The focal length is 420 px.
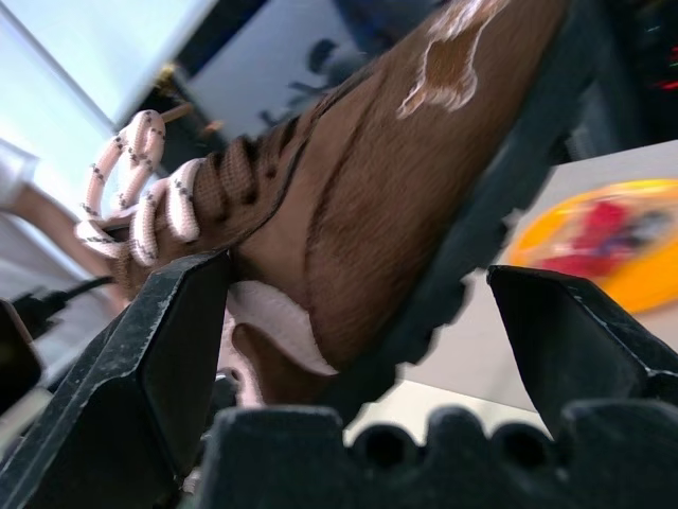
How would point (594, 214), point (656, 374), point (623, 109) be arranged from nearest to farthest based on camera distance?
point (656, 374) → point (594, 214) → point (623, 109)

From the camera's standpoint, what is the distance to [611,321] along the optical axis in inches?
2.65

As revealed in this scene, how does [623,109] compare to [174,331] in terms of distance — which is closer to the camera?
[174,331]

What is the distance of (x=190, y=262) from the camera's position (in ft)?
0.27

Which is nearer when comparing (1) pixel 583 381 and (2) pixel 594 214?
(1) pixel 583 381

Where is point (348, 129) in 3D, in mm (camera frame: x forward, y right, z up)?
(92, 3, 27)

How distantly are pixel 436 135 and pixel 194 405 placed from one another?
6.7 cm

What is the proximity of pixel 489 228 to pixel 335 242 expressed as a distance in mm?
32

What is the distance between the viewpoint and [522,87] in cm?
8.0

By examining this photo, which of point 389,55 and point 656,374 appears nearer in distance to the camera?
point 656,374

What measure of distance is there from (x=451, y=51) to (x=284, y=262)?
0.06 meters

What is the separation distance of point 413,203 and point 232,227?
0.173ft

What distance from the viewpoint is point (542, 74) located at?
0.259 ft

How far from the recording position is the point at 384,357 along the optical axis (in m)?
0.09

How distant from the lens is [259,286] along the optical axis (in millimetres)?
100

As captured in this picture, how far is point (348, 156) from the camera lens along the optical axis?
0.09m

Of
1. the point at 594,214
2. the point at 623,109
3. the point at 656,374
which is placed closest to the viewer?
the point at 656,374

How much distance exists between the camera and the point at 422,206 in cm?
8.2

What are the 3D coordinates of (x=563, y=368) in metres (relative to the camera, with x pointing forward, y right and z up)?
(0.077, 0.042, -0.021)

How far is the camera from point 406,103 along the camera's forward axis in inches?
3.45

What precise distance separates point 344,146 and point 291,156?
18 mm

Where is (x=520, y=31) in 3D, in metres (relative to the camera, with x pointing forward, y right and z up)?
(0.079, 0.035, 0.042)

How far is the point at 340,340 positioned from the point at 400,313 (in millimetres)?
14
